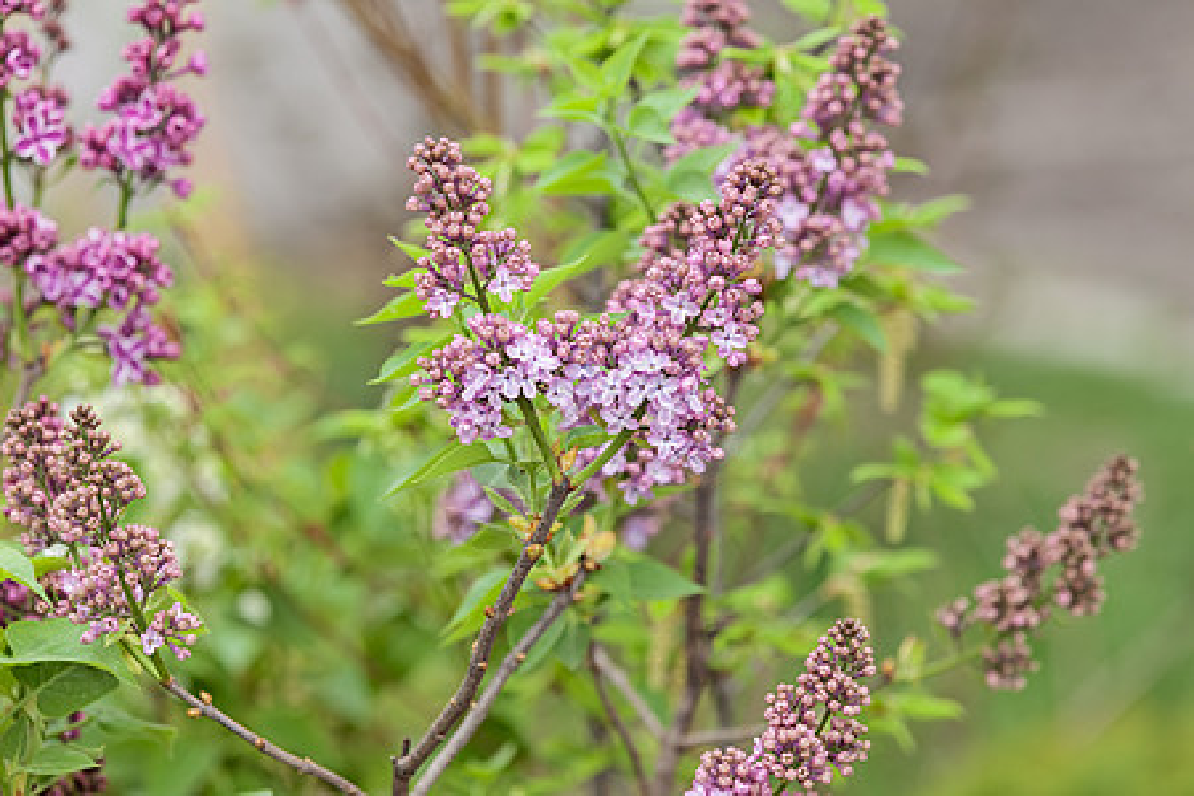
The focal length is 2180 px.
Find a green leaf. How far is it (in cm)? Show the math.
Pixel: (447, 465)
Endpoints: (386, 494), (486, 447)
Span in the image = sqrt((486 - 386)^2 + (494 - 447)^2) = 110 px
True span: about 3.9 cm
Depth = focal length * true span / span in the image = 2180 * 3.9 / 110 = 77.3 cm
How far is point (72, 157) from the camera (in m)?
0.949
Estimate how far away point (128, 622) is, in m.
0.751
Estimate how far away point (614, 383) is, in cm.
72.5
